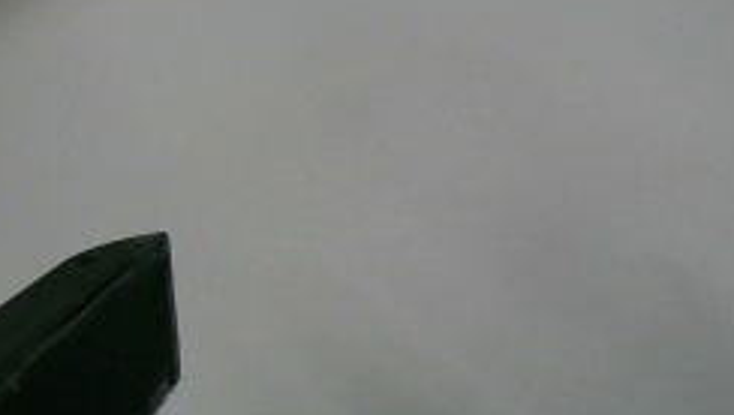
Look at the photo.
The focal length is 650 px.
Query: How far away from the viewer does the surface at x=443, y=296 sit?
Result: 0.189 metres.
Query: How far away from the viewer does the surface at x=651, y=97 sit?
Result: 0.218 metres.
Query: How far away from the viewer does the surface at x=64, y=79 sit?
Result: 0.325 metres.
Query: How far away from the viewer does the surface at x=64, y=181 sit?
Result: 0.272 metres.
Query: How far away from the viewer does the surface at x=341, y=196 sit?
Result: 0.226 metres.
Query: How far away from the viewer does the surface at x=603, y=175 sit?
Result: 0.202 metres.
